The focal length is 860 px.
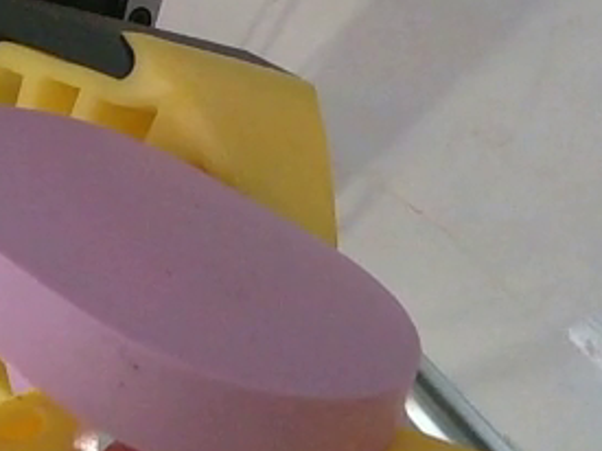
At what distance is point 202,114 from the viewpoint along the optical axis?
0.110 meters

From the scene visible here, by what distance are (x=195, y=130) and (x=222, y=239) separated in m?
0.027

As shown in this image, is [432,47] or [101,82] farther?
[432,47]

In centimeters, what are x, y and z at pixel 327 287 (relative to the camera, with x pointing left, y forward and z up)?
(-0.2, 8.9, -0.6)

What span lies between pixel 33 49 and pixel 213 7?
0.481 m

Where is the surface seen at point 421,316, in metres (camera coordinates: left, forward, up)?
(-0.057, 0.443, -0.043)

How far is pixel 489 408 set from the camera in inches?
16.31

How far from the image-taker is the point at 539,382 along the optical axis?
396 millimetres

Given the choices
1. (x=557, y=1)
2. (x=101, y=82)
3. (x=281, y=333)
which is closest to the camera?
(x=281, y=333)

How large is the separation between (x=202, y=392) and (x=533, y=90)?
0.358m

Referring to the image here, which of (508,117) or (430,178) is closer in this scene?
(508,117)

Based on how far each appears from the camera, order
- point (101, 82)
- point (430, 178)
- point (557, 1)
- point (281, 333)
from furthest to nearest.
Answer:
point (430, 178)
point (557, 1)
point (101, 82)
point (281, 333)

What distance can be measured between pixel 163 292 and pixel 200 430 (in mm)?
12

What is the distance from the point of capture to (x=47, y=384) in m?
0.069

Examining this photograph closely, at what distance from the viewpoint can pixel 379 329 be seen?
3.39 inches

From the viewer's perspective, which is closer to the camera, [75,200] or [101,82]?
[75,200]

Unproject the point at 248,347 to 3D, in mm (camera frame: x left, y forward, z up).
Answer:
(4, 72, -10)

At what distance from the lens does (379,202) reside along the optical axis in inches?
18.35

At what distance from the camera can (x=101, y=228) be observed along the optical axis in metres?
0.080

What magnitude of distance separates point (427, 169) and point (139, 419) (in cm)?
38.5

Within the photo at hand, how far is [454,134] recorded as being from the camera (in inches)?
16.94

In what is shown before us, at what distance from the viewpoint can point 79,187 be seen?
0.086 metres

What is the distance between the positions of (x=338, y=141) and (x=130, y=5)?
0.319m
